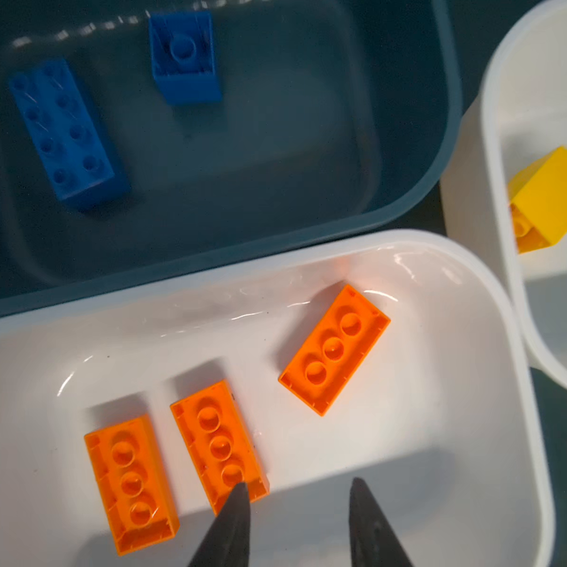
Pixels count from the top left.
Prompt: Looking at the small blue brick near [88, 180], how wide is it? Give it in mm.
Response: about 33 mm

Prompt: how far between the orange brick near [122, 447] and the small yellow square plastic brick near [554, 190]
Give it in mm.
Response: about 267 mm

